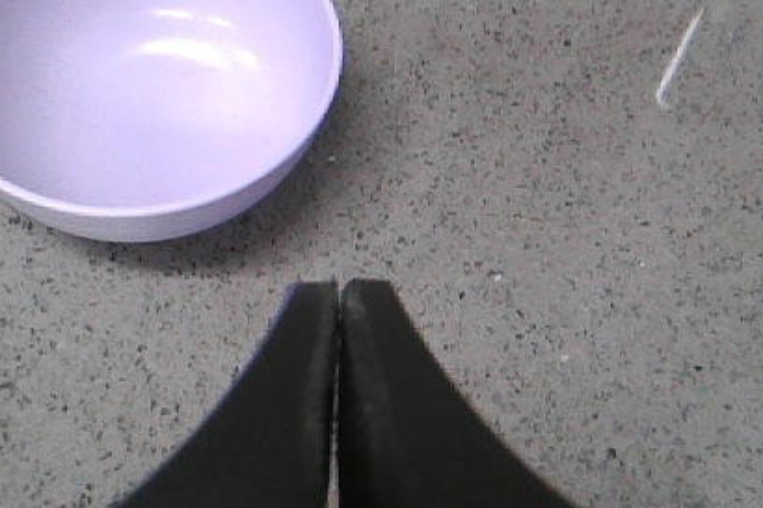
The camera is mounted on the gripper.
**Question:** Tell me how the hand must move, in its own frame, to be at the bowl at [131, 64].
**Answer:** 3.0 inches to the left; 1.4 inches down; 9.2 inches forward

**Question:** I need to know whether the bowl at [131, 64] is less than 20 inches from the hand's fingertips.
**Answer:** Yep

